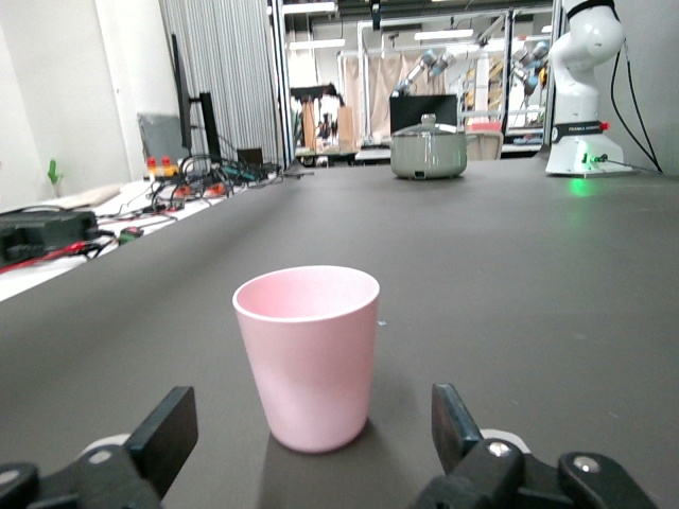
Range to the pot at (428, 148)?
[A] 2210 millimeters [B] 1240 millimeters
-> B
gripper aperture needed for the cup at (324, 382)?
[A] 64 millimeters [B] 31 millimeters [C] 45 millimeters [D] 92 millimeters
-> A
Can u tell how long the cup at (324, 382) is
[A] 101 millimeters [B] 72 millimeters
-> A
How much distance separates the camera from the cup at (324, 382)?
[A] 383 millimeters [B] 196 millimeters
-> B
